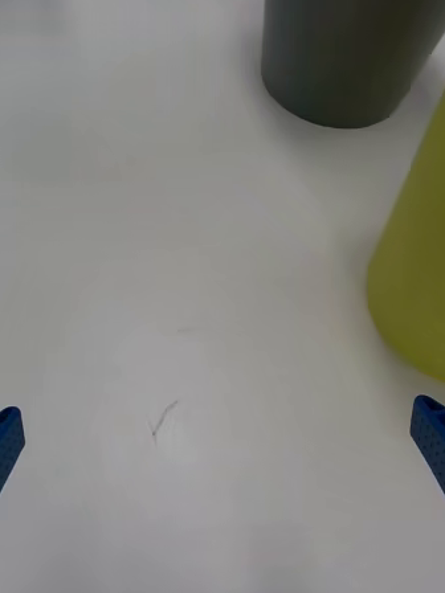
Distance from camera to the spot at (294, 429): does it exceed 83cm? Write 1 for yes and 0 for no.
0
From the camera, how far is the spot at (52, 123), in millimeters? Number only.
477
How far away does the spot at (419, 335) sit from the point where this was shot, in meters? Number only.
0.371
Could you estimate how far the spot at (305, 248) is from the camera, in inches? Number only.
17.7
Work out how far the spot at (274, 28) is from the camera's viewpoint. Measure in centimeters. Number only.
46.0
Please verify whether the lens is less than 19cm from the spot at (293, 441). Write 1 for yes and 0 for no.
0
